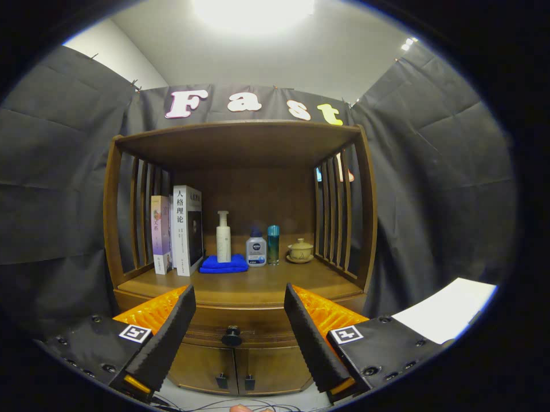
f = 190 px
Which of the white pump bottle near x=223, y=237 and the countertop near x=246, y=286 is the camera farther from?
the white pump bottle
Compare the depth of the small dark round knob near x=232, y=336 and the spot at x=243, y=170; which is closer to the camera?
the small dark round knob near x=232, y=336
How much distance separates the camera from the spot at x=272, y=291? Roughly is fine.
0.36 m
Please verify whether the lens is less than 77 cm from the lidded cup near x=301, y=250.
yes
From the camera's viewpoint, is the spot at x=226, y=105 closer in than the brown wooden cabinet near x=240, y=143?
no
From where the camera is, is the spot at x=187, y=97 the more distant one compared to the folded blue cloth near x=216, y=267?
yes
